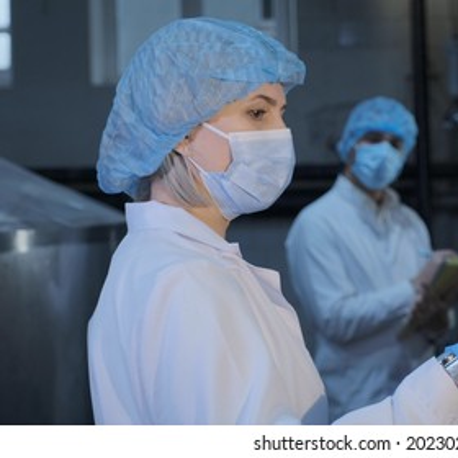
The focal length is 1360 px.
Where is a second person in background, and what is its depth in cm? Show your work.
Location: (368, 267)
Endpoints: (365, 404), (375, 97)
Apparent size = √((375 - 365)² + (404 - 97)²) = 307 px
True size ≈ 72.6 cm
Depth = focal length × true size / apparent size = 1360 × 72.6 / 307 = 321.6 cm
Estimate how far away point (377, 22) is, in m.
4.318
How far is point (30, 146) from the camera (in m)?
4.092
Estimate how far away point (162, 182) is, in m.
1.902
